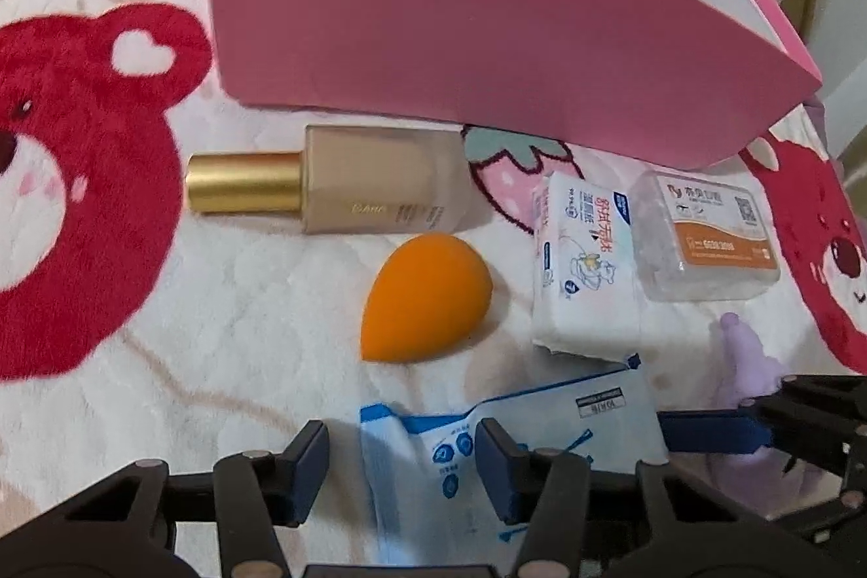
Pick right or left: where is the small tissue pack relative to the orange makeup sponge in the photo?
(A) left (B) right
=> (B)
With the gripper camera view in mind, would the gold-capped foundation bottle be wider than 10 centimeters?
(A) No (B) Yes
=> (A)
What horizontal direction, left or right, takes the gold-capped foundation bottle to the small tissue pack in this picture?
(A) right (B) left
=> (A)
